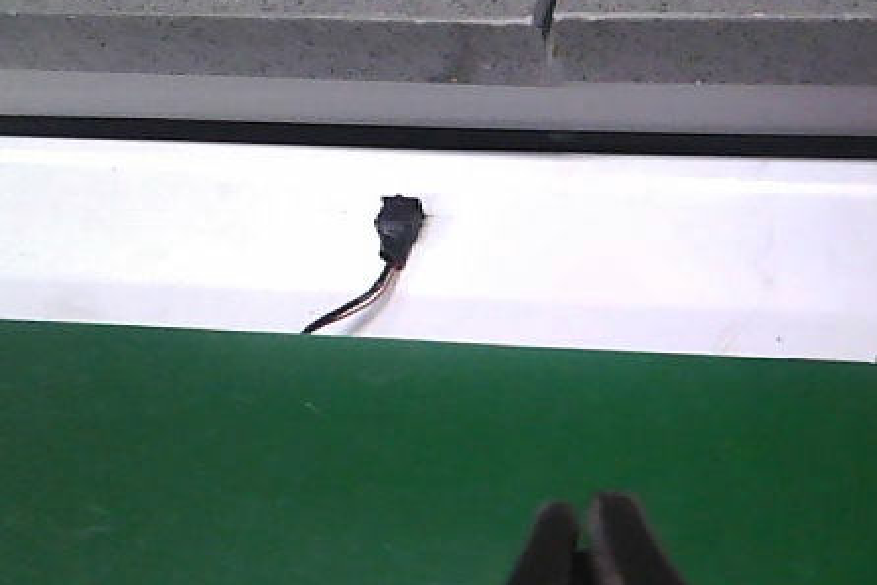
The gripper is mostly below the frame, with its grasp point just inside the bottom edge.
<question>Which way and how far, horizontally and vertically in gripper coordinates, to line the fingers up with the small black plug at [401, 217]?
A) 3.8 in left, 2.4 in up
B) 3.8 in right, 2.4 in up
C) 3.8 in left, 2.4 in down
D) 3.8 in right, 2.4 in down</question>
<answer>C</answer>
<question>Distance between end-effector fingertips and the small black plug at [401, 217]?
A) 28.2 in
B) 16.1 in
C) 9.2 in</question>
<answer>B</answer>
